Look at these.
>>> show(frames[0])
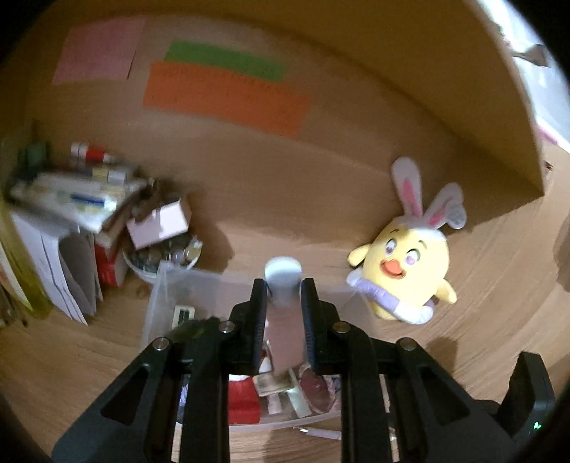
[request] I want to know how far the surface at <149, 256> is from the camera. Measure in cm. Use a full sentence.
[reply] The camera is separated from the surface at <149, 256> by 22.0 centimeters.
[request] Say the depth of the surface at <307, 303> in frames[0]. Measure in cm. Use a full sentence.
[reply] Along the camera's viewing axis, the surface at <307, 303> in frames[0] is 9.7 centimeters out.
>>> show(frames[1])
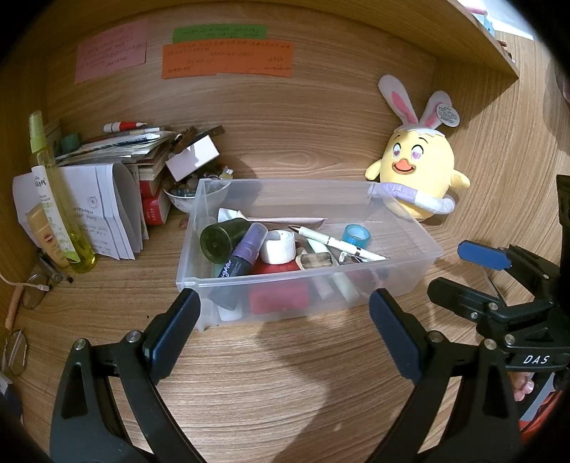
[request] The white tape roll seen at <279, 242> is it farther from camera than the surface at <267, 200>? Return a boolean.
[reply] false
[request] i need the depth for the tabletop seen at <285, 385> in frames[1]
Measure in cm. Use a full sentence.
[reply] The depth of the tabletop seen at <285, 385> in frames[1] is 15.1 centimeters.
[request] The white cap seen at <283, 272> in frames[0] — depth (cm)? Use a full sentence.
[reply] The depth at the white cap seen at <283, 272> in frames[0] is 12.2 centimeters.
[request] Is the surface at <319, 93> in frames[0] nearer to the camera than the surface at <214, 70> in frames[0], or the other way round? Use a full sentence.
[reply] Between the surface at <214, 70> in frames[0] and the surface at <319, 93> in frames[0], the one that comes first in depth is the surface at <214, 70> in frames[0].
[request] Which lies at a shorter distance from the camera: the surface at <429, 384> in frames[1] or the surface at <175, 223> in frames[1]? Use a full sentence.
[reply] Weighing the surface at <429, 384> in frames[1] against the surface at <175, 223> in frames[1] for camera distance, the nearer is the surface at <429, 384> in frames[1].
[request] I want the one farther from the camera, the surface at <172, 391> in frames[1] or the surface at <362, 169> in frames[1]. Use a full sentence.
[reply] Ranking the surface at <172, 391> in frames[1] and the surface at <362, 169> in frames[1] by depth, the farther comes out as the surface at <362, 169> in frames[1].
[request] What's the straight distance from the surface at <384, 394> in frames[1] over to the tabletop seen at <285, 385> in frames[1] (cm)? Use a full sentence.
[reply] The estimated distance from the tabletop seen at <285, 385> in frames[1] to the surface at <384, 394> in frames[1] is 9.2 centimeters.
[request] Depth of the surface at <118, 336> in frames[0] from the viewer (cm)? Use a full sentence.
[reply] From where the picture was taken, the surface at <118, 336> in frames[0] is about 17.6 centimeters away.
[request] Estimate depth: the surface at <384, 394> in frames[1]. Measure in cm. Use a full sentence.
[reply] From the lens, the surface at <384, 394> in frames[1] is about 14.1 centimeters away.
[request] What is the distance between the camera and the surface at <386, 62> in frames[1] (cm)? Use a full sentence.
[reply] The distance between the lens and the surface at <386, 62> in frames[1] is 29.1 centimeters.
